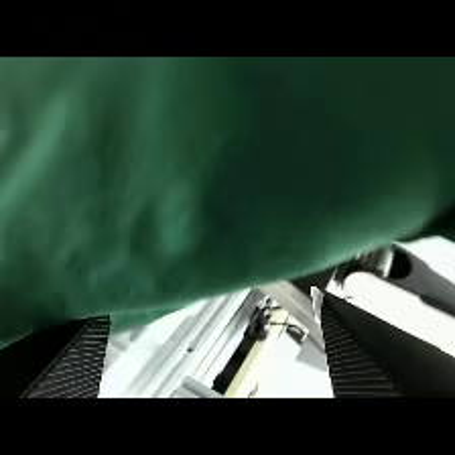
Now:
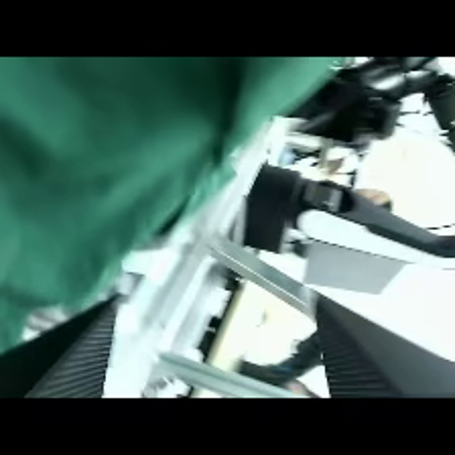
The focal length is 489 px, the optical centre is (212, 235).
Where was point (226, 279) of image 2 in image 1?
[248, 323]
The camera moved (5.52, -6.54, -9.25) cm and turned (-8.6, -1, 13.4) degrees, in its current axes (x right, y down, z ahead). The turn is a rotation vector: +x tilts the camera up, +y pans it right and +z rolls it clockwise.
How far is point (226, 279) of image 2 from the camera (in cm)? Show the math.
Match in image 1: (248, 323)
Lens distortion: small
Without the rotation = (248, 323) rotated by (8.6, 1, -13.4) degrees = (267, 238)
Disparity in x = 267 − 226 = 41 px
Pixels from centre = 267 − 212 = 55 px
Depth = (focal length × move right − pixels from centre × move ahead) / disparity = (489 × 5.52 − 55 × (-9.25)) / 41 = (2699.28 − (-508.75)) / 41 = 3208.03 / 41 = 78.2 cm
